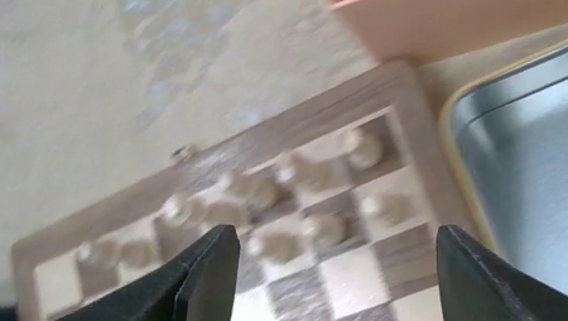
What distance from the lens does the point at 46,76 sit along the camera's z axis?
0.431 metres

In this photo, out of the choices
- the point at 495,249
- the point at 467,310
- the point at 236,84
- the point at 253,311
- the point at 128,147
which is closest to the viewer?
the point at 467,310

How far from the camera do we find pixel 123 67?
0.399m

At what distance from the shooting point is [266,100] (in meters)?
0.342

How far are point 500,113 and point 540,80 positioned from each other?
0.086 feet

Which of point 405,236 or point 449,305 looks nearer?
point 449,305

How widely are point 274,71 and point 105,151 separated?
0.135 metres

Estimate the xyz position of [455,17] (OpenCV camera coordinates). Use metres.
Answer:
(0.080, -0.067, 0.252)

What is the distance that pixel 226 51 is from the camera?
36.2 centimetres

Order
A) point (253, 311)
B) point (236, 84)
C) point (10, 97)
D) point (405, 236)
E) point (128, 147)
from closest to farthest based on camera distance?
point (405, 236) < point (253, 311) < point (236, 84) < point (128, 147) < point (10, 97)

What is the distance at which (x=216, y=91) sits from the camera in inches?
14.16

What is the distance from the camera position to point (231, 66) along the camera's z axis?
359 mm

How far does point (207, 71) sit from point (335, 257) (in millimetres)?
158

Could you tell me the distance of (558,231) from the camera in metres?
0.251

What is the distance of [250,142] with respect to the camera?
31.2 cm

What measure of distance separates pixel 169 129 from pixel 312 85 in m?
0.103

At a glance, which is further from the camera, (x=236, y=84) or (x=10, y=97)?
(x=10, y=97)

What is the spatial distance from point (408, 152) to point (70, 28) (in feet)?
0.946

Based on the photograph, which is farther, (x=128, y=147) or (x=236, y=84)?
(x=128, y=147)

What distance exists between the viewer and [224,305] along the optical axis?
0.129 metres

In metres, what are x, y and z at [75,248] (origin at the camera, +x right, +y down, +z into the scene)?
(-0.129, 0.055, 0.354)

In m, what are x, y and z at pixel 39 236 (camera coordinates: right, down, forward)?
(-0.156, 0.050, 0.369)

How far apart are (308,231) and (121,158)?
6.55 inches
